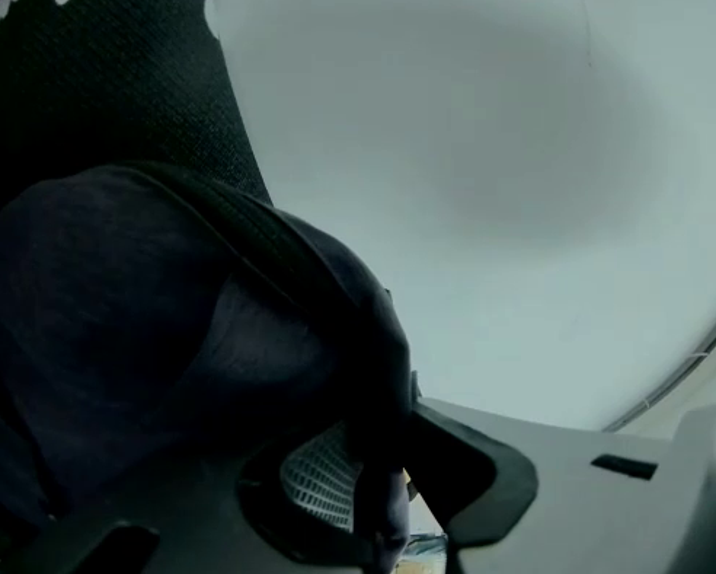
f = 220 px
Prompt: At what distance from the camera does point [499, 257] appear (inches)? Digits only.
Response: 8.1

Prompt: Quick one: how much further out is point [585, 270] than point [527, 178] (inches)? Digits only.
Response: 2.0

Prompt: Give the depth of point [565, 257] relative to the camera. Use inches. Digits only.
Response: 7.7

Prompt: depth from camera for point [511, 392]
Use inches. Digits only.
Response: 16.3

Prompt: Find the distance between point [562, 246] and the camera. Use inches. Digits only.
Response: 7.4

